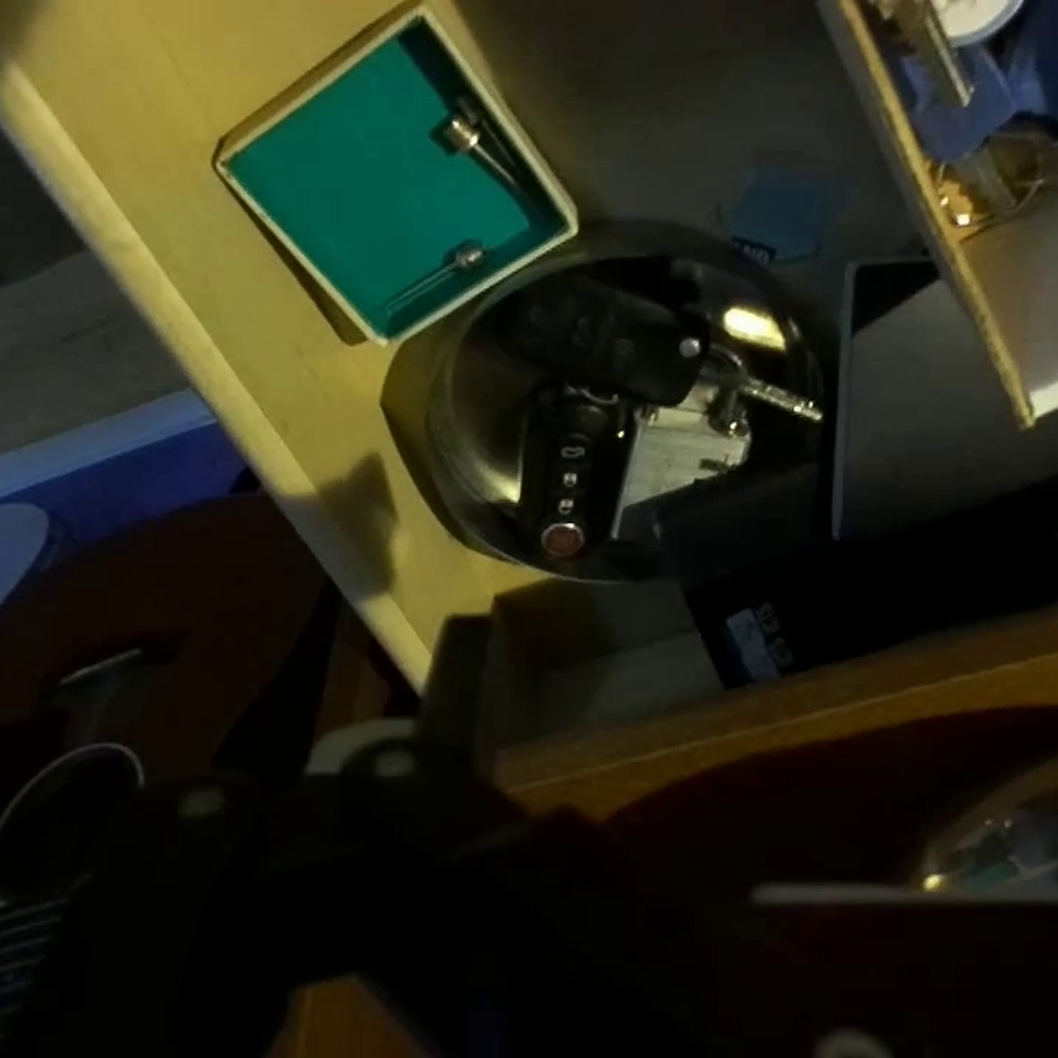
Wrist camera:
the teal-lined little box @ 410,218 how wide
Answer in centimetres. 7.4cm.
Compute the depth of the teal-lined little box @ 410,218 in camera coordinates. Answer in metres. 0.310m.
